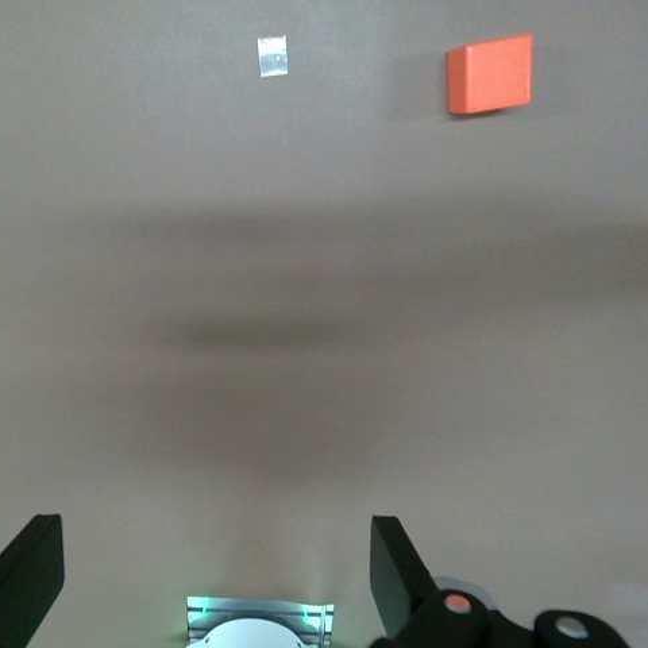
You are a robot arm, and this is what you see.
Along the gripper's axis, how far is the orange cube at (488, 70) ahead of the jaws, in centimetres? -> Approximately 25.8 cm.
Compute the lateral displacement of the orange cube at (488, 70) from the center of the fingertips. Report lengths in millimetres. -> 193 mm right.
